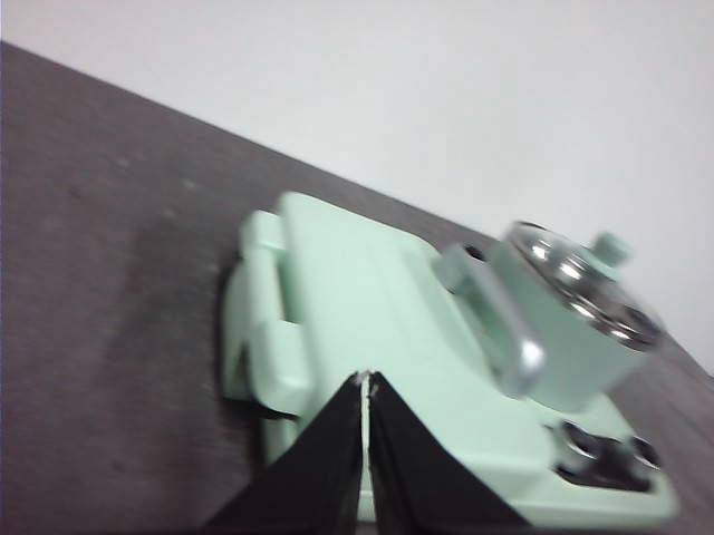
Tell me how far into the scene the lid at 581,275 sits, measured from the camera.
1. 148.1 cm
2. 97.6 cm
3. 64.3 cm
4. 42.4 cm
4
You're trying to reach the lid at 581,275. Move left or right?
1. right
2. left
1
